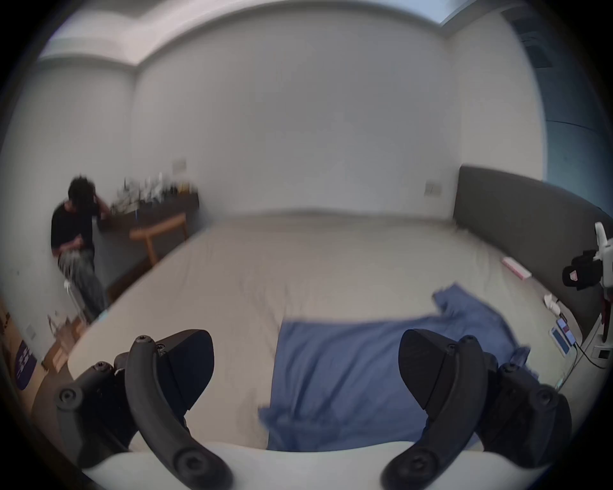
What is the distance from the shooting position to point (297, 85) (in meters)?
0.99

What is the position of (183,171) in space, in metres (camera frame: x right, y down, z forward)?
(-1.109, -0.666, 1.299)

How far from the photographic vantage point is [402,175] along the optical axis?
118.5cm

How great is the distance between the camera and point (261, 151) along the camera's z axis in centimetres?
122.2

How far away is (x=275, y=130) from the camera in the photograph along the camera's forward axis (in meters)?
1.15

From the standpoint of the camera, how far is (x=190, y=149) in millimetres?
1217

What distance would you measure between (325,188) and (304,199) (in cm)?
17.7

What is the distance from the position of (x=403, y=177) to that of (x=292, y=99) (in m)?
1.02

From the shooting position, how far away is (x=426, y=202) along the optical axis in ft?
4.05

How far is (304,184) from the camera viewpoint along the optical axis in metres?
1.29

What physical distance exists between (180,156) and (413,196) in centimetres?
200.9

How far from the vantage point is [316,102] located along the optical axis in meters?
1.04

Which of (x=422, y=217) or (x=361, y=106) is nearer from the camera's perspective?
(x=361, y=106)

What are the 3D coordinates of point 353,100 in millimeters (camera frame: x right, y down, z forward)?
(340, -1058, 1009)

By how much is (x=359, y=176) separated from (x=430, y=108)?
84.8 centimetres

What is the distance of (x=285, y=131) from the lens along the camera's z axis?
3.775ft

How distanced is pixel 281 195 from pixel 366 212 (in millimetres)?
666

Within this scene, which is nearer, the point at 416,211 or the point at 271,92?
the point at 271,92

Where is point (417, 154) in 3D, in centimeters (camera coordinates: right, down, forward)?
(83.5, -68.8, 109.6)

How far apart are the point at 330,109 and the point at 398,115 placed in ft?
1.67
